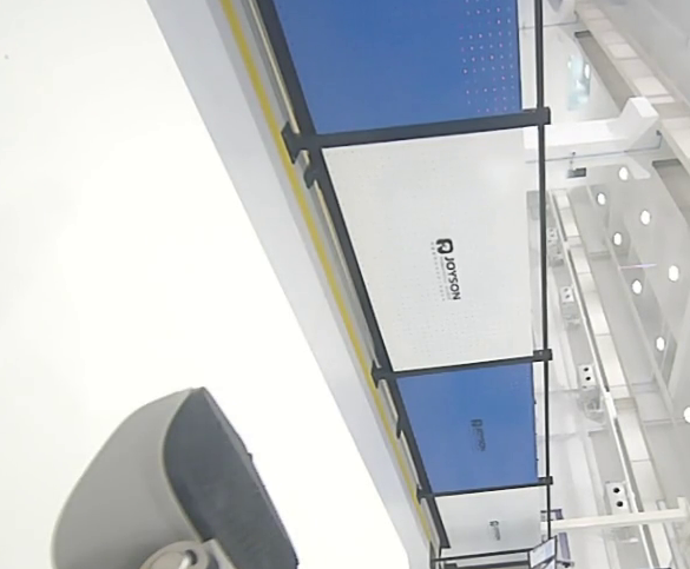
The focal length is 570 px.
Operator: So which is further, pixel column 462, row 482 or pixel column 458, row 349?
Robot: pixel column 462, row 482
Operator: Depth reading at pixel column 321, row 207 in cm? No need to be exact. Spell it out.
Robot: two hundred fifty-three centimetres
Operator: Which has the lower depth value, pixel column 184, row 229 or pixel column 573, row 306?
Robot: pixel column 184, row 229
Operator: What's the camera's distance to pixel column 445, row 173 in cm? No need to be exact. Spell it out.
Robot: two hundred twenty-two centimetres
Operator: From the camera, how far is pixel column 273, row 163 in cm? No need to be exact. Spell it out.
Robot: two hundred thirty-three centimetres
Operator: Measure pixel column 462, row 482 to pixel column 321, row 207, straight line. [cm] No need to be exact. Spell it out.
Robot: one hundred ninety-nine centimetres
